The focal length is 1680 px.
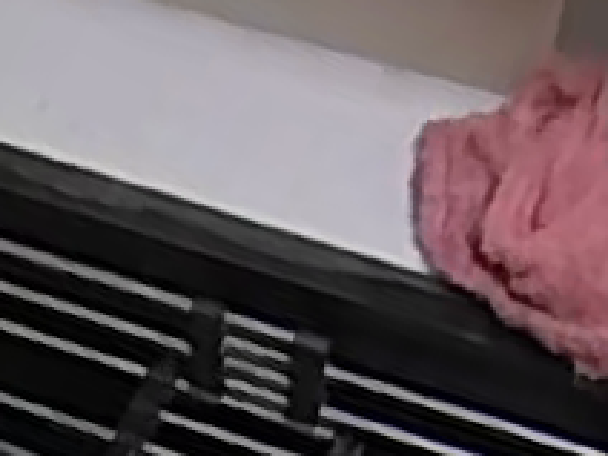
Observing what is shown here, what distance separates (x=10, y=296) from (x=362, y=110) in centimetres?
18.0

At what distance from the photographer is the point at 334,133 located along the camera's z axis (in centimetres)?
76.0

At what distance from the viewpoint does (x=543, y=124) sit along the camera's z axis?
70.3cm

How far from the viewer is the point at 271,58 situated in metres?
0.771

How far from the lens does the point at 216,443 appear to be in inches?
29.00

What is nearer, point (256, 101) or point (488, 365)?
point (488, 365)

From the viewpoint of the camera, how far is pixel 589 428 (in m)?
0.686

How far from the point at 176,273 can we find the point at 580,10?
240 mm

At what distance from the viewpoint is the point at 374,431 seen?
72.8 cm

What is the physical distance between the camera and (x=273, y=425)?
2.426ft

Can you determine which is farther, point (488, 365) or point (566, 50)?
point (566, 50)

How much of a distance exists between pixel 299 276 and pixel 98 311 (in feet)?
0.298

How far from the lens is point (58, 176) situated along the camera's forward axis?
731 mm

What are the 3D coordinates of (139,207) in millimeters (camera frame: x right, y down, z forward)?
(-71, -9, 723)

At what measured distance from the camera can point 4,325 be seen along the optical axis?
765 millimetres

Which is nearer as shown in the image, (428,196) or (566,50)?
(428,196)

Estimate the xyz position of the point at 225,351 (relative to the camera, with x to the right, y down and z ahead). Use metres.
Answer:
(-0.035, 0.054, 0.741)

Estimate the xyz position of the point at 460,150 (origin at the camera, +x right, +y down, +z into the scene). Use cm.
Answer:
(6.6, -3.3, 71.4)

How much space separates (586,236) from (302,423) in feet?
0.534

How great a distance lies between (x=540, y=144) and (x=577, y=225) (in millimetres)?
58

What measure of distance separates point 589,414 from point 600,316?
0.159ft
